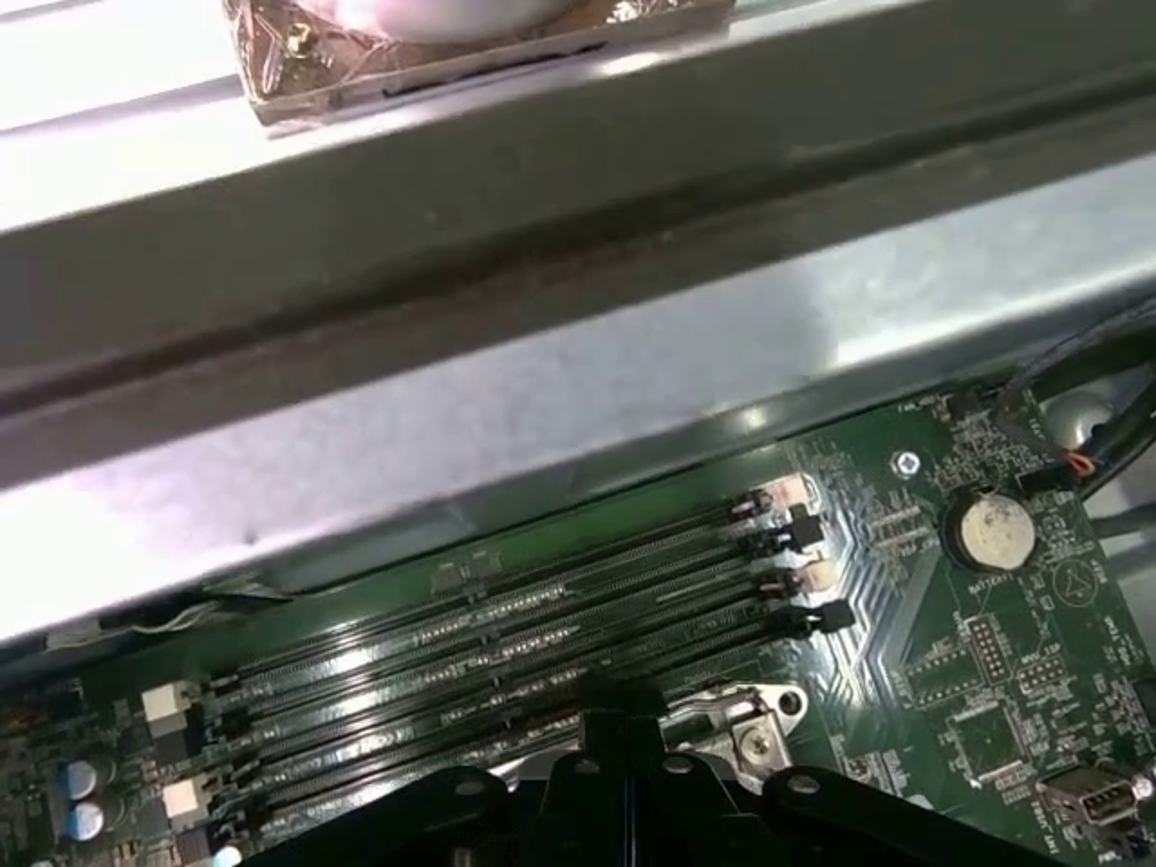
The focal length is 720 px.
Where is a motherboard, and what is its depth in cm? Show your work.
Location: (880, 564)
Edges: (187, 631), (1136, 627)
Span in the image = √((1136 - 187)² + (631 - 627)²) = 949 px
Physical span ≈ 24.5 cm
Depth = focal length · physical span / span in the image = 720 · 24.5 / 949 = 18.6 cm
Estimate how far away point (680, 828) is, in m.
0.094
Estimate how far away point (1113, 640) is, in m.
0.187
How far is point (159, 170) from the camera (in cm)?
21.8
